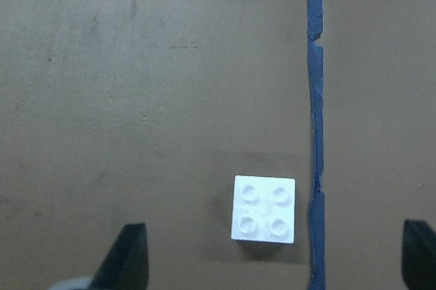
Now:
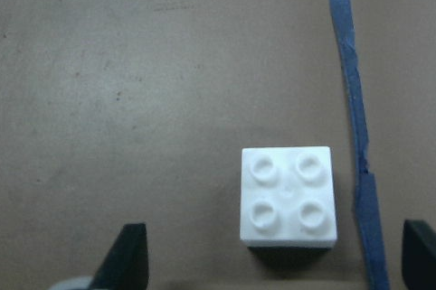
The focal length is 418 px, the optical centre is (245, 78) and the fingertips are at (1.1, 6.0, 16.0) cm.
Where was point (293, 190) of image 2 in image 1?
[267, 208]
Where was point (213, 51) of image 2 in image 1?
[215, 86]
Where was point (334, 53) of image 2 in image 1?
[306, 98]
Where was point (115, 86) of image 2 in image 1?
[140, 110]
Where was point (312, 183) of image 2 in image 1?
[280, 205]
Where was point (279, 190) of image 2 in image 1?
[259, 207]
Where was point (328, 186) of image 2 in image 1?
[291, 207]
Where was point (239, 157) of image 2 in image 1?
[232, 177]
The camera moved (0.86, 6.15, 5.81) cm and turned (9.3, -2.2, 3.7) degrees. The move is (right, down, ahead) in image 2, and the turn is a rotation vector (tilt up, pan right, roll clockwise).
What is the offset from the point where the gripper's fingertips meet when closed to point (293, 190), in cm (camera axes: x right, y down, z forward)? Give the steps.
In image 1: (267, 208)
Lens distortion: small
With the camera's turn undone = (267, 208) rotated by (-9.3, 2.2, -3.7) degrees = (296, 285)
Disparity in y = 285 - 190 = 95 px
Pixels from centre = 285 - 78 = 207 px
Depth = (focal length · move down - pixels from centre · move ahead) / disparity = (418 · 6.15 - 207 · 5.81) / 95 = (2570.7 - 1202.67) / 95 = 1368.03 / 95 = 14.4 cm
Right of the camera = (x - centre x) · depth / focal length = (293 - 245) · 14.4 / 418 = 1.7 cm
Down from the camera = (y - centre y) · depth / focal length = (190 - 78) · 14.4 / 418 = 3.9 cm
From the fingertips = (right, down, depth) - fingertips = (1.7, 3.9, 14.4) - (1.1, 6.0, 16.0) = (0.6, -2.1, -1.6) cm
Would the fingertips close on that exact spot? no
